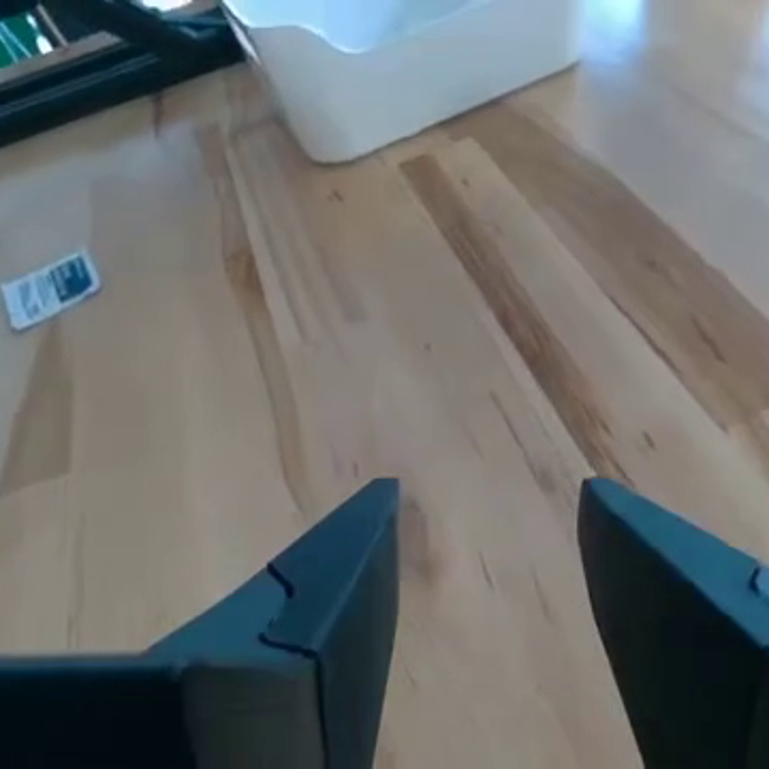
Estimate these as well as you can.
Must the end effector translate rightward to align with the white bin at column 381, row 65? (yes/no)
No.
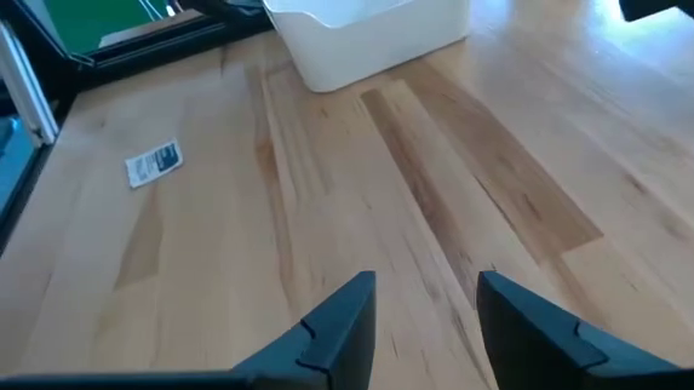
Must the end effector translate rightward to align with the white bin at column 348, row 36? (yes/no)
No.
